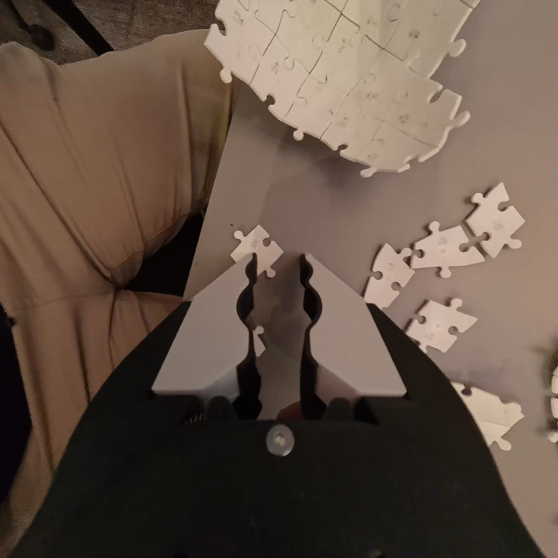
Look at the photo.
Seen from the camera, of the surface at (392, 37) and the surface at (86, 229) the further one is the surface at (86, 229).
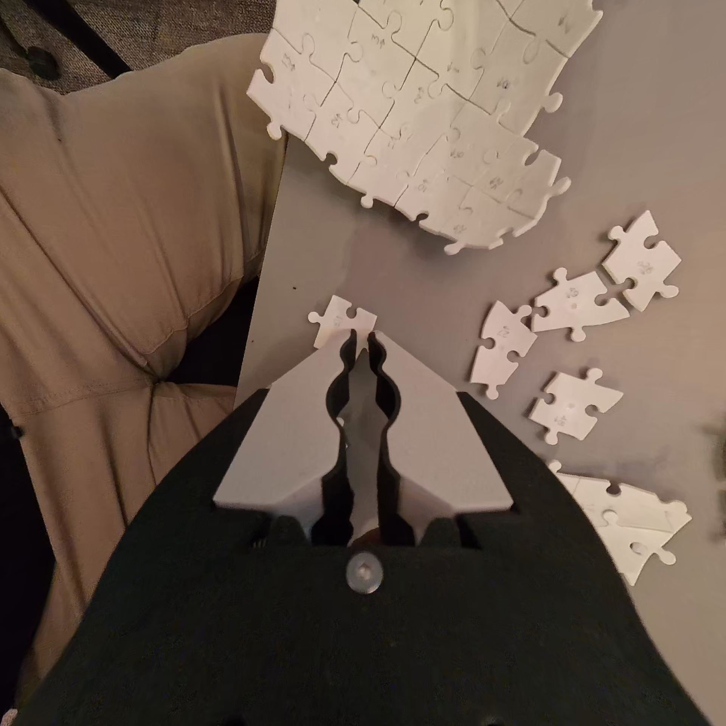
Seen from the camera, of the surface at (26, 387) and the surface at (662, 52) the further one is the surface at (26, 387).
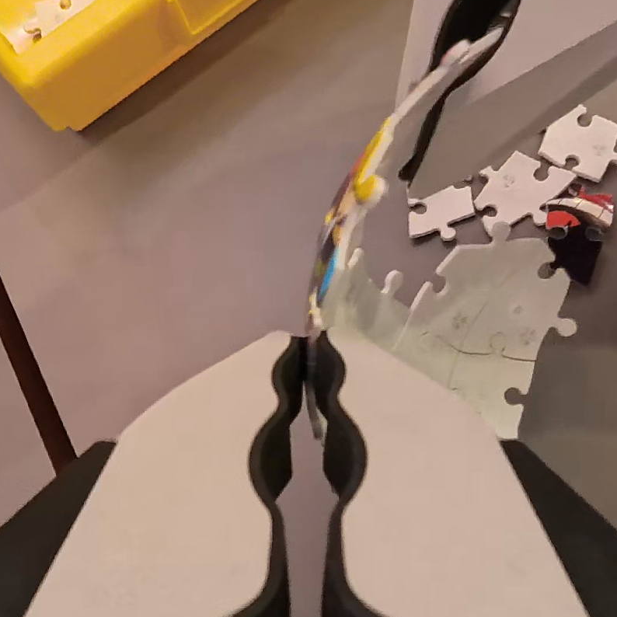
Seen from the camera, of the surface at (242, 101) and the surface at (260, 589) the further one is the surface at (242, 101).
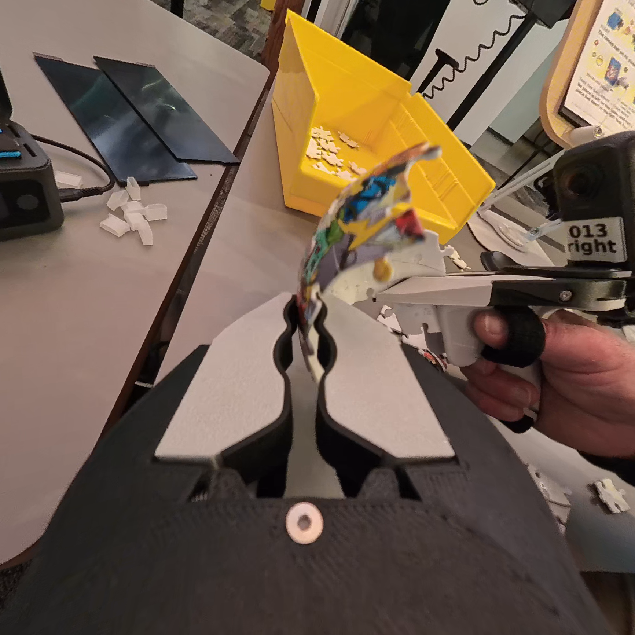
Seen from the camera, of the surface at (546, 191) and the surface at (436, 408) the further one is the surface at (546, 191).
